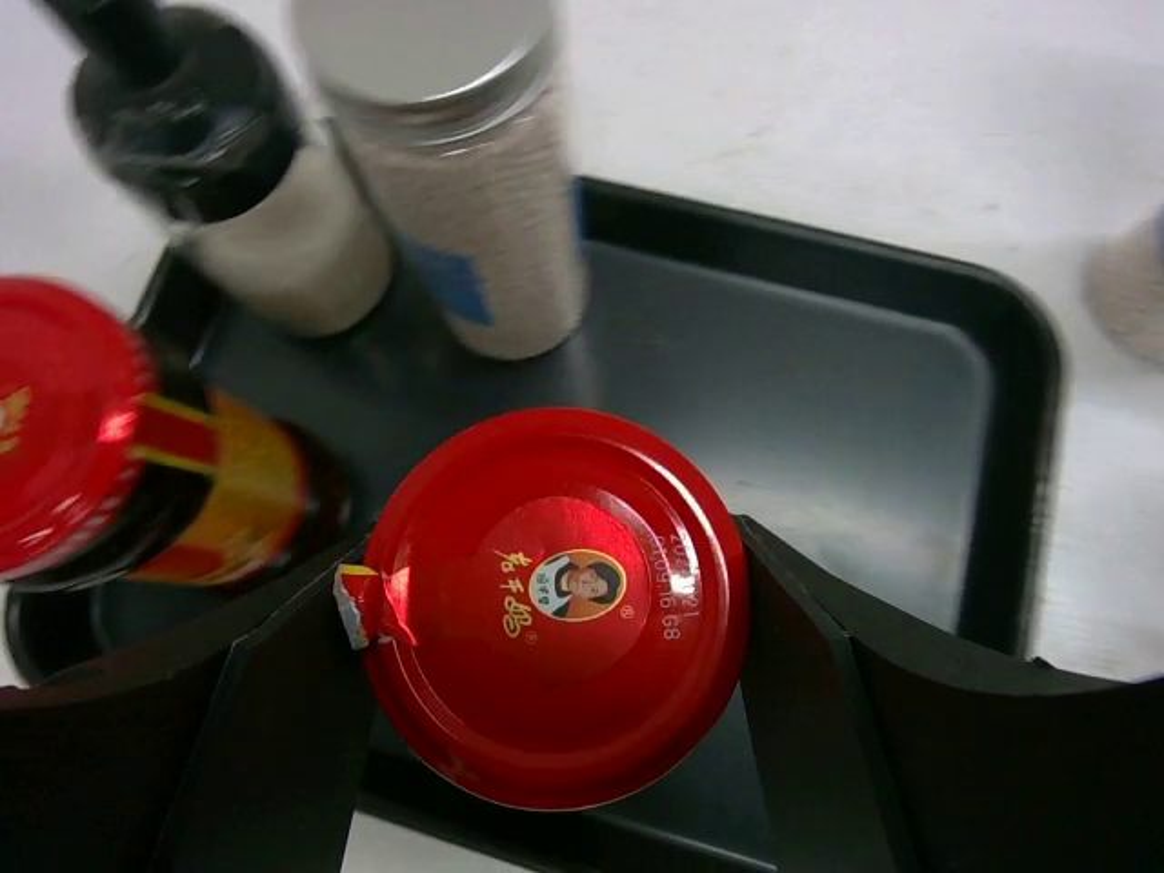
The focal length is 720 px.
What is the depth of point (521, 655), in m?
0.107
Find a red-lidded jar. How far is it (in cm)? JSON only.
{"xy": [139, 473], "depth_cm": 14.9}
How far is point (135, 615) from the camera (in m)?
0.268
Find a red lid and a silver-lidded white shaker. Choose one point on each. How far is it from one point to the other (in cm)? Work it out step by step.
Red lid: pixel (75, 368), depth ≈ 14.7 cm
Silver-lidded white shaker: pixel (442, 91), depth ≈ 14.4 cm
Offset in the image plane ≈ 9.5 cm
Depth offset = 14.7 - 14.4 = 0.3 cm
Total distance = sqrt(offset in the image plane^2 + depth offset^2) = sqrt(9.5^2 + 0.3^2) = 9.5 cm
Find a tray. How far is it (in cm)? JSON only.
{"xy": [862, 390], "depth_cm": 27.8}
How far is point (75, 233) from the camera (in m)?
0.312
